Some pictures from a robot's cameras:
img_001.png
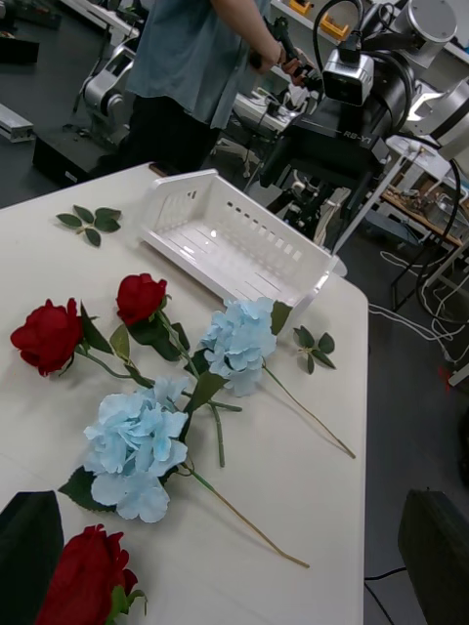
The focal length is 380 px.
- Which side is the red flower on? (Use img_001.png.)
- left
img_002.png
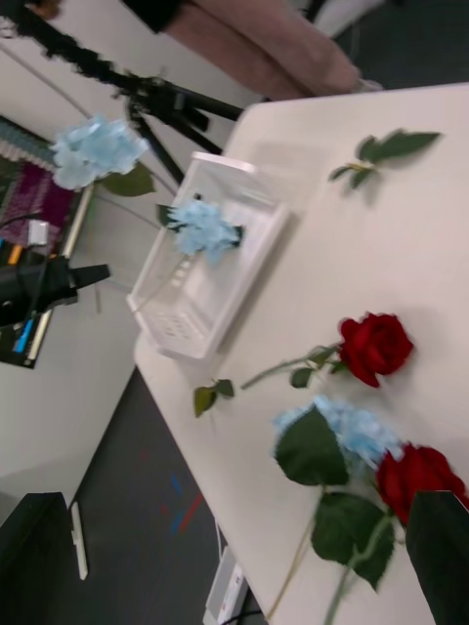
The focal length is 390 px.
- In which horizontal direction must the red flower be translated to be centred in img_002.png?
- left
